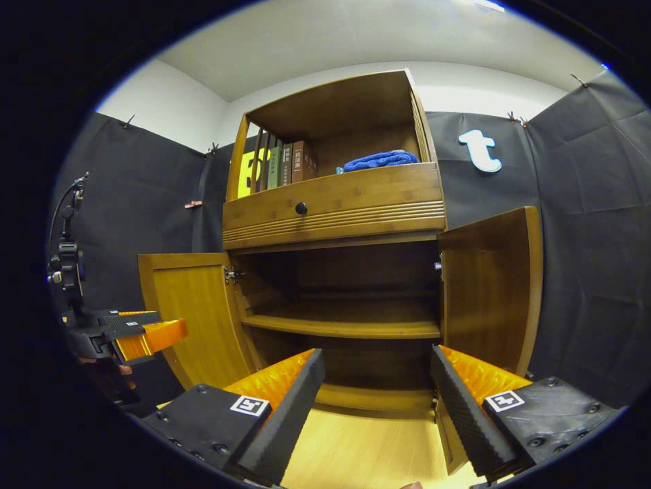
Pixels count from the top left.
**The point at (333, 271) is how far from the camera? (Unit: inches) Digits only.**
33.7

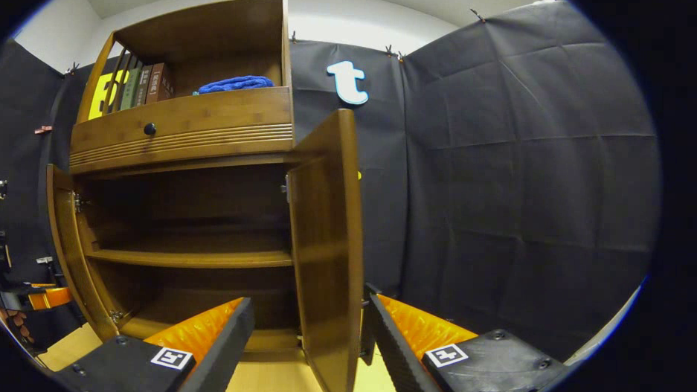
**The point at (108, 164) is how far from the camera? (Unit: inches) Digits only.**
11.6

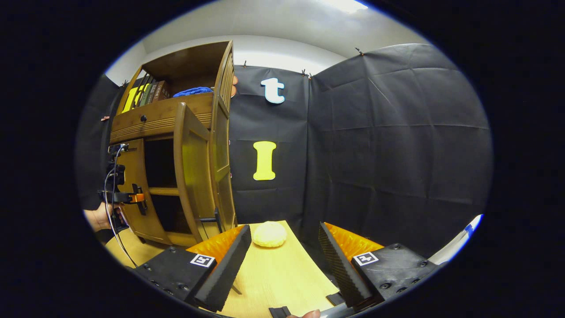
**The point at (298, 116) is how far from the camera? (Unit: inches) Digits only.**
45.2

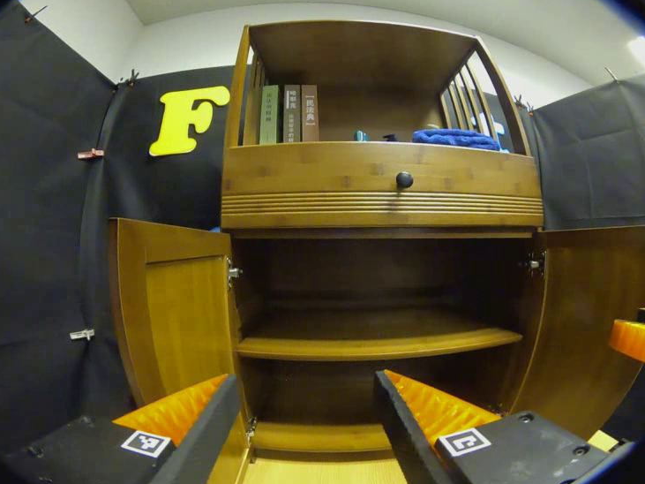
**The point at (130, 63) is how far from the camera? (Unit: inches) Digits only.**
32.6

